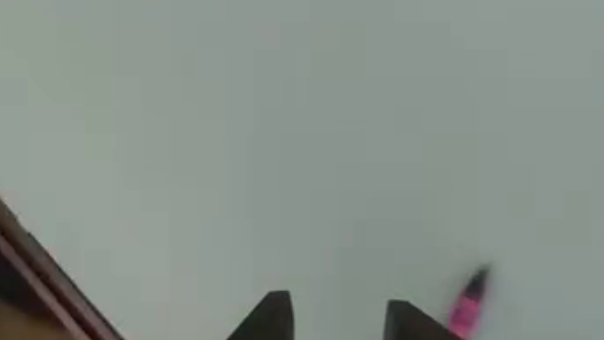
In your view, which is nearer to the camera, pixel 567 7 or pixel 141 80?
pixel 567 7

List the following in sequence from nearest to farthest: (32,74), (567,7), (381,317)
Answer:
1. (567,7)
2. (381,317)
3. (32,74)

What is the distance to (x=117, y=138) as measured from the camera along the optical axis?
22.8cm

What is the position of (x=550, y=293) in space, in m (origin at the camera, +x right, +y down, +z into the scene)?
(0.083, 0.041, 0.188)

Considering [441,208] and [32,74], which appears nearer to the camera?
[441,208]

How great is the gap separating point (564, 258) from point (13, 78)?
8.78 inches

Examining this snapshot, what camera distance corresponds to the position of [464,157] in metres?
0.192

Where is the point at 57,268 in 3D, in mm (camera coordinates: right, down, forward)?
(-106, 43, 240)

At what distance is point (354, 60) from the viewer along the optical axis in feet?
0.653

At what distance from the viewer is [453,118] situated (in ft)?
0.629

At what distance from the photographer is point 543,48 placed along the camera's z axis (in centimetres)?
18.2

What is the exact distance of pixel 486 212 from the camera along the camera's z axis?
19.2 cm

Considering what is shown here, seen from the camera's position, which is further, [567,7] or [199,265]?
[199,265]

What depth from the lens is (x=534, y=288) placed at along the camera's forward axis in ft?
0.622

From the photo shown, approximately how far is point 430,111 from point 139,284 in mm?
134

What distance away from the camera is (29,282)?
0.808 ft

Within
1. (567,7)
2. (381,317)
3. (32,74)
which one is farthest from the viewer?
(32,74)

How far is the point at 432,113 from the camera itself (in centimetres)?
19.4

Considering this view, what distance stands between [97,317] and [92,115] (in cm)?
8.6

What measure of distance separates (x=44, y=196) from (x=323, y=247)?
4.89 inches

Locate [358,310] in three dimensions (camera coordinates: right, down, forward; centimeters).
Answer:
(2.1, 5.2, 20.6)
